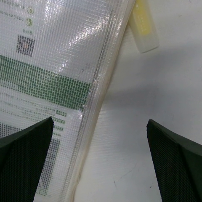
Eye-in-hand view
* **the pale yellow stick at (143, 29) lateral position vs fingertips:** right by 4.6 centimeters
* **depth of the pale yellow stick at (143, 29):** 17.7 centimeters
